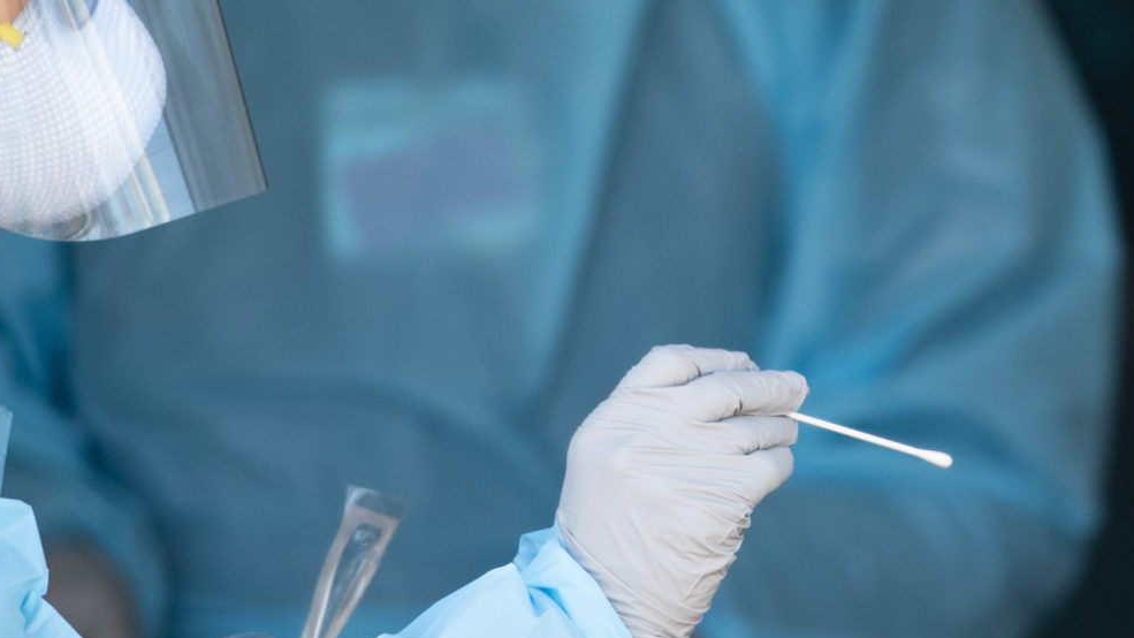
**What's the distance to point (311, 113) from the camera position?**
About 96.0 centimeters.

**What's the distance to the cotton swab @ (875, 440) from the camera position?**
About 66.3 centimeters.

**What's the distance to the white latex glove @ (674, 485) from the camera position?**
About 66.7 centimeters.

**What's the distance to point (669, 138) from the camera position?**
About 91.2 centimeters.

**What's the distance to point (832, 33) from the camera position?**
About 89.2 centimeters.

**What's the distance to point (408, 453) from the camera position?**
About 92.4 centimeters.

